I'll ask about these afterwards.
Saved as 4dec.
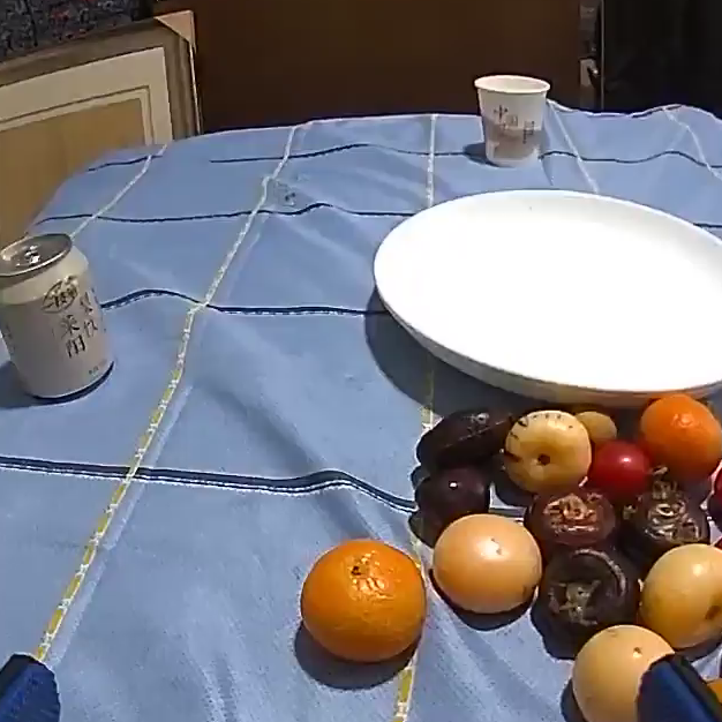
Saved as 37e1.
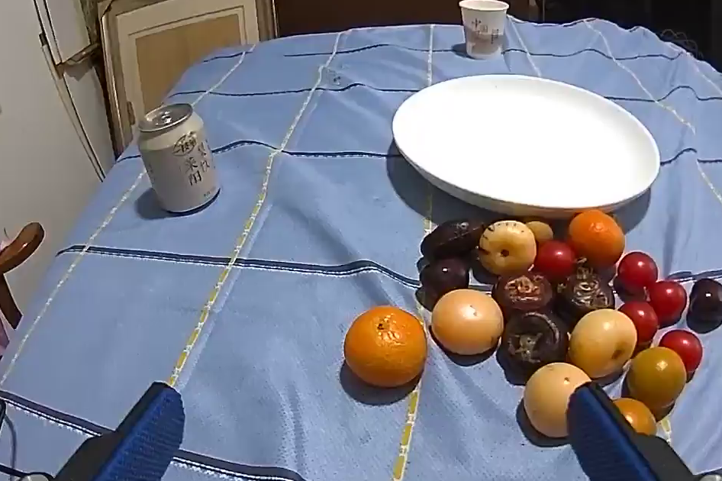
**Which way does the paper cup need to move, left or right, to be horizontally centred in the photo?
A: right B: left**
B

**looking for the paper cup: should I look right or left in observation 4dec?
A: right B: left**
A

